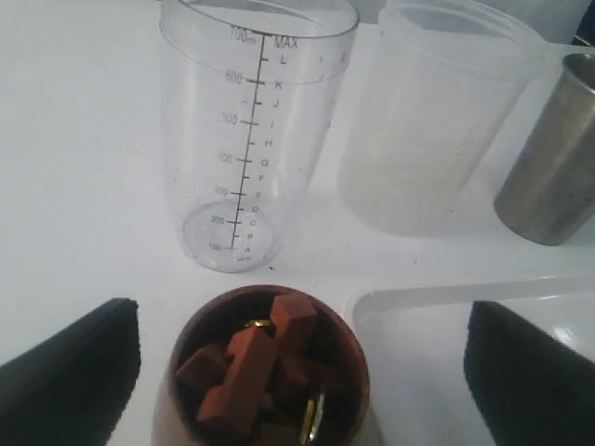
measured depth of the tray at (418, 372) - 24.9 centimeters
the squat brown-gold cup at (270, 372) z-depth - 14.9 centimeters
nearest to cam (point (178, 216)|point (523, 95)) - point (178, 216)
the frosted tumbler at (437, 121) distance from viewpoint - 26.8 centimeters
